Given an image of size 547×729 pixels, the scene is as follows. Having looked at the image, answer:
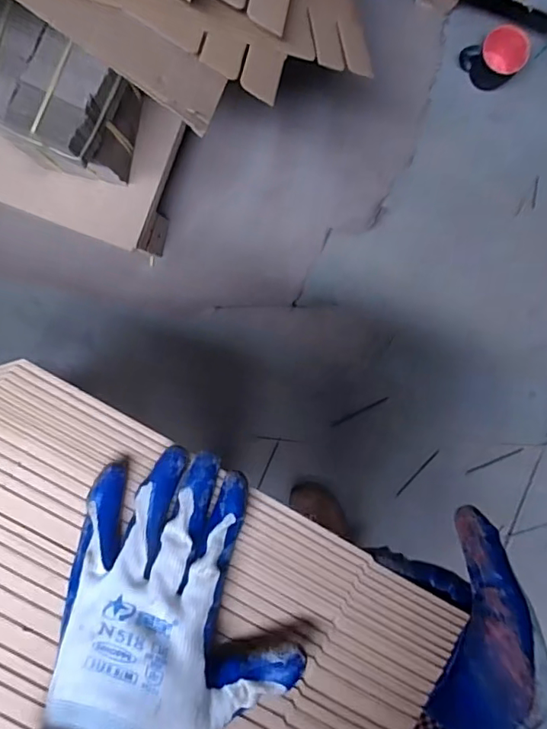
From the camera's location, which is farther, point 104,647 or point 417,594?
point 417,594

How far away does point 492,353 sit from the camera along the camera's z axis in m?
1.119

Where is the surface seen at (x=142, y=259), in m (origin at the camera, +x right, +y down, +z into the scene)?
(-0.275, -0.222, 1.078)

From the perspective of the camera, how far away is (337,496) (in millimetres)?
1105

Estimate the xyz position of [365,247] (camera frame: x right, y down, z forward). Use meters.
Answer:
(0.192, -0.243, 1.066)

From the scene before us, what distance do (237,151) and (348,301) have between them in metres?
0.389

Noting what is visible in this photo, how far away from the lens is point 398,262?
3.547 ft

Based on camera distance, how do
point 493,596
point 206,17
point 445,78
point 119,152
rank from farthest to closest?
point 445,78
point 119,152
point 206,17
point 493,596

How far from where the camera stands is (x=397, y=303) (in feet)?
3.559

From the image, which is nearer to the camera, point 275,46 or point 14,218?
point 275,46

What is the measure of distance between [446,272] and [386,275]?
13.2 cm

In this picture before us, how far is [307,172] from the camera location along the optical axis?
106.3 centimetres

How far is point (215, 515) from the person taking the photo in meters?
0.318

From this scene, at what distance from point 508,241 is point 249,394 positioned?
64.4 centimetres

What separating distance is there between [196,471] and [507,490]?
1.005m

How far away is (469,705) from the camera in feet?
1.025

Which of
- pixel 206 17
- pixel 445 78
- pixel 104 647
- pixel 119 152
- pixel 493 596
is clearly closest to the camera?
pixel 104 647

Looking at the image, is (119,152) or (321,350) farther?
(321,350)

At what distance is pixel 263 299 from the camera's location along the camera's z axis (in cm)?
108.4

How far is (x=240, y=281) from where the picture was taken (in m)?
1.082

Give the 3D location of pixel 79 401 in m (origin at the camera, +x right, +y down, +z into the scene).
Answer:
(-0.128, 0.025, 0.338)

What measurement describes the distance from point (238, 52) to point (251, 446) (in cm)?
74.5

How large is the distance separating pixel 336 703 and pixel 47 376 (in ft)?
0.917
